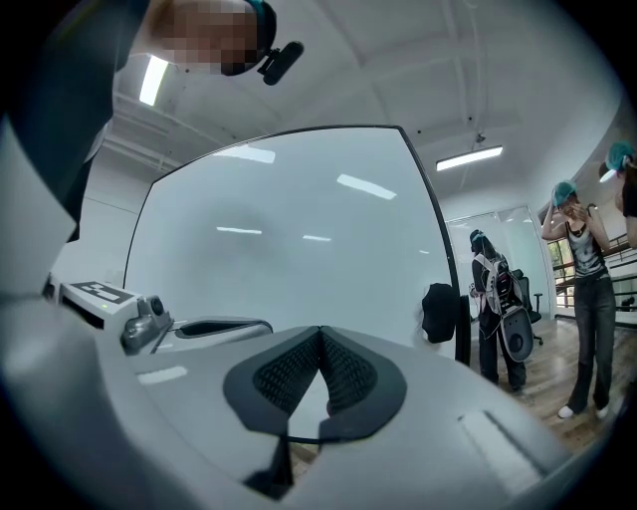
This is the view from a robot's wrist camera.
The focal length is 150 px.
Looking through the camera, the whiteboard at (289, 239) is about 334 mm away.
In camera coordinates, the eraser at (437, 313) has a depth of 231 mm.
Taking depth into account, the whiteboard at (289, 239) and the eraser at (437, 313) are 345 mm apart.
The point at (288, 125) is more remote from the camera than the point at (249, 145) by 1678 mm.
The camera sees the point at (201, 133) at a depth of 1671 mm.
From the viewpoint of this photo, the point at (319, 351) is 99 mm away.
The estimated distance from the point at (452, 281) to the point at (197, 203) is 761 mm.
